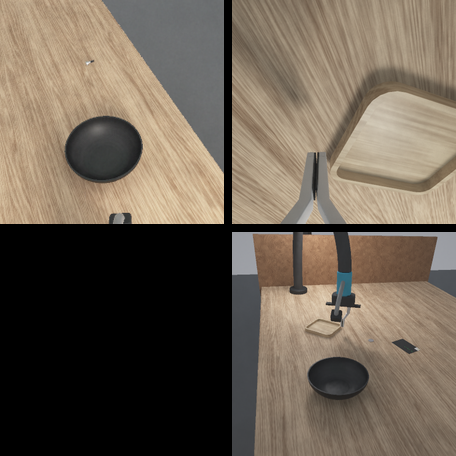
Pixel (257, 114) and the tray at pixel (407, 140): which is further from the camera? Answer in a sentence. Of pixel (257, 114) and the tray at pixel (407, 140), the one farther from the camera is the tray at pixel (407, 140).
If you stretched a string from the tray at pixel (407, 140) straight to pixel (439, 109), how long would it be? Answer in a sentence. From the tray at pixel (407, 140) to pixel (439, 109) it is 42 mm.
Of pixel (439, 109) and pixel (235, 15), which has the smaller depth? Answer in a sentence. Comparing pixel (439, 109) with pixel (235, 15), the nearer to the camera is pixel (235, 15).
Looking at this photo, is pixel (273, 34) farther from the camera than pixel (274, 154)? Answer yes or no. No.
